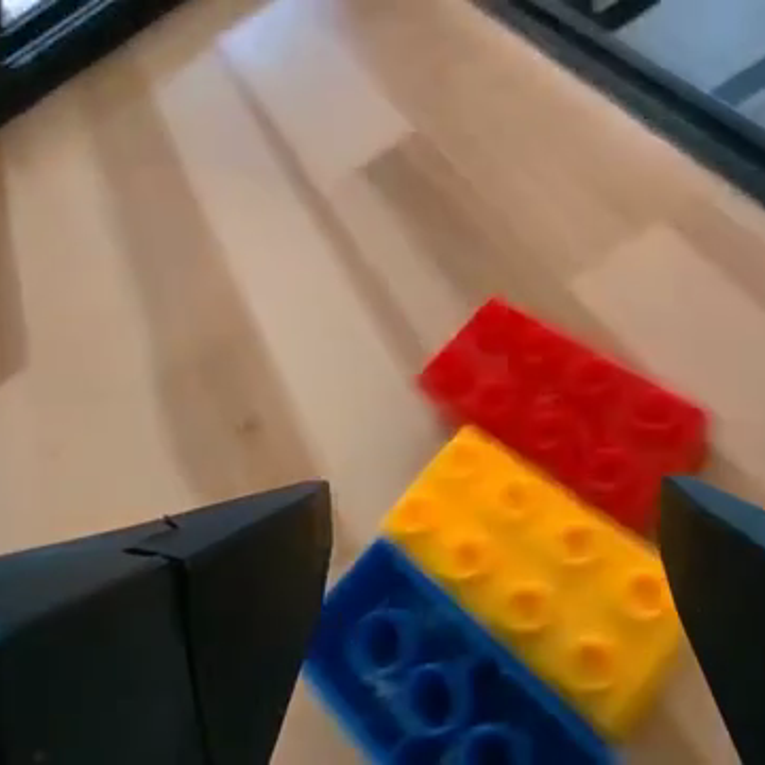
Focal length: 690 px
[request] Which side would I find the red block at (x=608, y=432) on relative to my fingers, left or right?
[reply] Right!
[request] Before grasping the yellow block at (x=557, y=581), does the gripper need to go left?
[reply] No
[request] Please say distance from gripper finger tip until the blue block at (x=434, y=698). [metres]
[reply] That's about 0.041 metres.
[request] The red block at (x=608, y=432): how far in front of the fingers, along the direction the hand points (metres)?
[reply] The red block at (x=608, y=432): 0.034 metres.
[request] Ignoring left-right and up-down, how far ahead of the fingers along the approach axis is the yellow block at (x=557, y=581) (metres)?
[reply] Approximately 0.009 metres.
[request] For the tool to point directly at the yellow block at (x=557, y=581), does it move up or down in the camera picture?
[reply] Go down.
